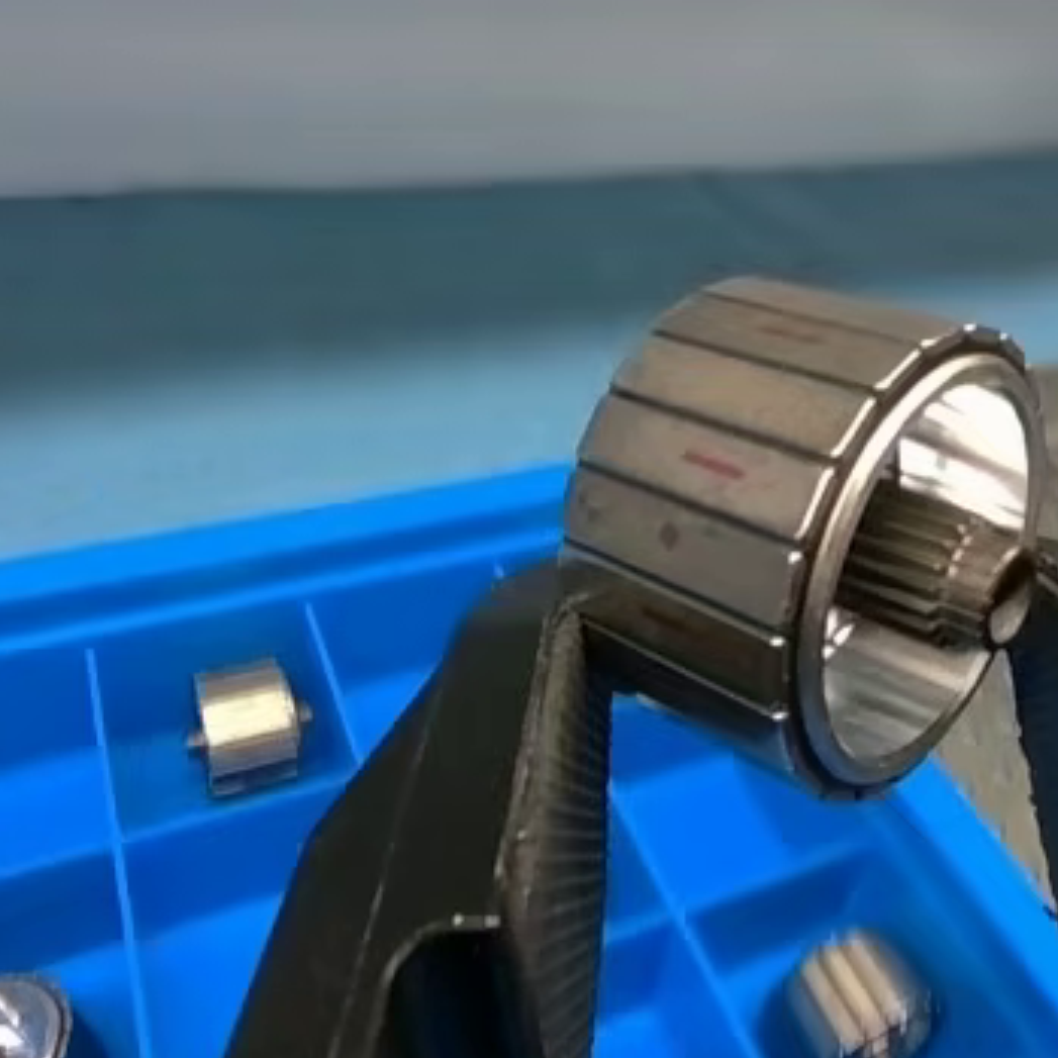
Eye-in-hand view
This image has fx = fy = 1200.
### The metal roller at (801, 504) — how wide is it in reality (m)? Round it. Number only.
0.04

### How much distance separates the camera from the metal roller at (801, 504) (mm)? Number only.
84

